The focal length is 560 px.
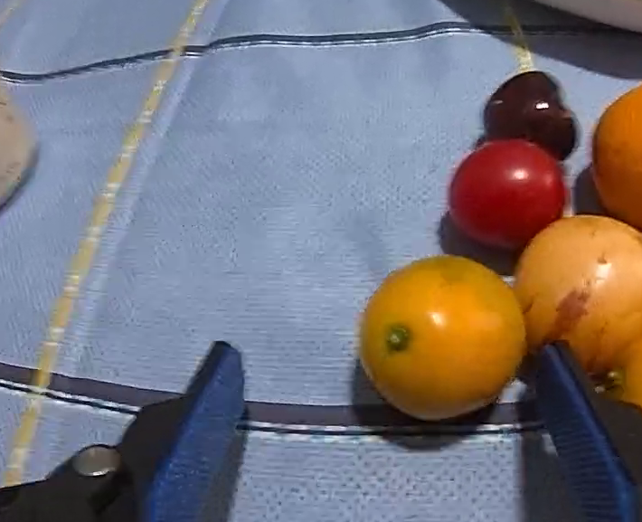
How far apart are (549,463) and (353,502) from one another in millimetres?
47

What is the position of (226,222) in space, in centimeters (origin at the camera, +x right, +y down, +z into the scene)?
(-3.1, -1.2, 17.9)

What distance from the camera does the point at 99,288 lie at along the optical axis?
0.567ft

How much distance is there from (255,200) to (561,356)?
0.11 meters

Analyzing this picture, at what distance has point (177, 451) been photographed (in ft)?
0.28

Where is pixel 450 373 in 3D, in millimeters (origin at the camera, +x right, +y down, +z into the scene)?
(25, 23, 107)

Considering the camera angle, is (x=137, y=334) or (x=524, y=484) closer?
(x=524, y=484)

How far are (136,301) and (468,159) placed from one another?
0.354ft

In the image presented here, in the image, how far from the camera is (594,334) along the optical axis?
4.38 inches

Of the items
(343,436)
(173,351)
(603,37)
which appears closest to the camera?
(343,436)

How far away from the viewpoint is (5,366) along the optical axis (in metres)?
0.16

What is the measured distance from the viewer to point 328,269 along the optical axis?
0.16 m

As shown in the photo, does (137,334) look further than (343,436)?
Yes

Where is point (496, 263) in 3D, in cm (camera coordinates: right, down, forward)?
(4.9, 0.1, 15.1)

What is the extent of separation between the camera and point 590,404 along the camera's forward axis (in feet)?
0.28

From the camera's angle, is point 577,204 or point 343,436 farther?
point 577,204

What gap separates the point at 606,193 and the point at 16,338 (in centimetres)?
18.9

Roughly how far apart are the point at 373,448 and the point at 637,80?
168 mm

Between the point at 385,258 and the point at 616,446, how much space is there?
0.10 m

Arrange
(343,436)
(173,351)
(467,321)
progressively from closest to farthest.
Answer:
1. (467,321)
2. (343,436)
3. (173,351)

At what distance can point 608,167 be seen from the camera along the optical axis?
0.438 ft

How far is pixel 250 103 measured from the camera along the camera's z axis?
0.21m

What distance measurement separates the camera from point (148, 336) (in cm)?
15.9
